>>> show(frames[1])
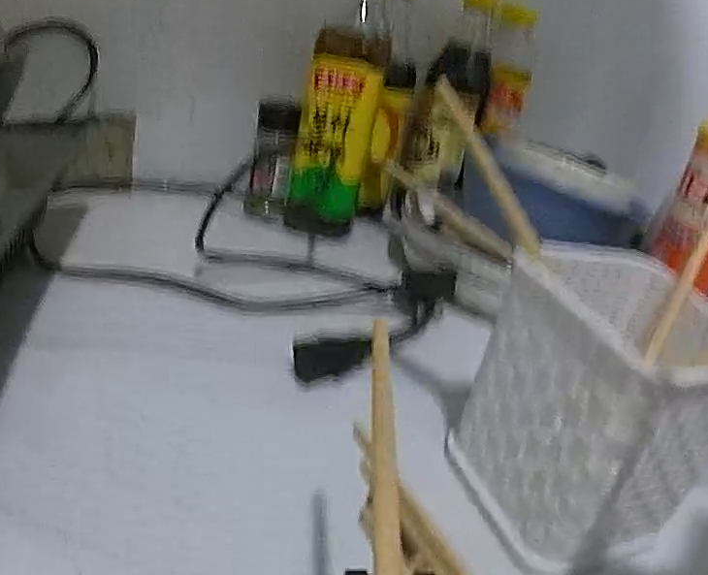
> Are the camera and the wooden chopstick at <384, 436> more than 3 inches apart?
Yes
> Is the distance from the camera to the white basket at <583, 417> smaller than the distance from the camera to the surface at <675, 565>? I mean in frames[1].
Yes
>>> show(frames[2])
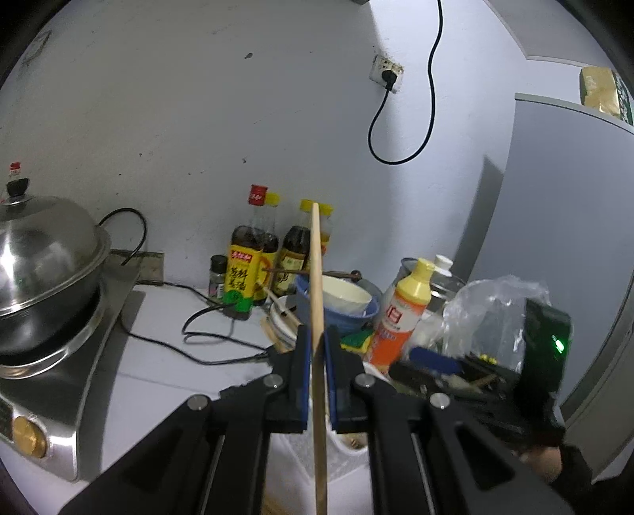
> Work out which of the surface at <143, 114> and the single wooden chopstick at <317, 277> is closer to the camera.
single wooden chopstick at <317, 277>
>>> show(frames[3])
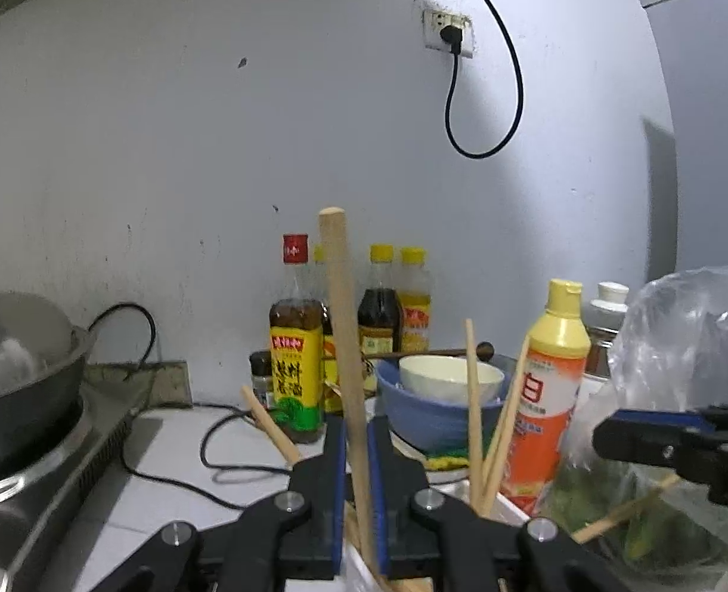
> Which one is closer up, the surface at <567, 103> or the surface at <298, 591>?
surface at <298, 591>
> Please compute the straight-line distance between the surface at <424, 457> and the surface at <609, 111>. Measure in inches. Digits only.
31.4
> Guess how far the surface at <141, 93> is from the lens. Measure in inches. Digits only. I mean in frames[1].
21.0
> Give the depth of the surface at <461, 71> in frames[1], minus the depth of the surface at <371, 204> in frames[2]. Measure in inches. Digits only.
-3.7
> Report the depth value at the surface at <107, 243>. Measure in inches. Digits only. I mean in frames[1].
17.8
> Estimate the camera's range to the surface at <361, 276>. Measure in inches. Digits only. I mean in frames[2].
22.5
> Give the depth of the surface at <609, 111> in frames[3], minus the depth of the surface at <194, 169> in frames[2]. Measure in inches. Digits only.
7.0
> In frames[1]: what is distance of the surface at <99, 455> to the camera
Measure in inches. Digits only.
10.0
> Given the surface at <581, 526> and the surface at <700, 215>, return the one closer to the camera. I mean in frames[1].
surface at <581, 526>
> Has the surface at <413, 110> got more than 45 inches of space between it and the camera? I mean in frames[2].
No
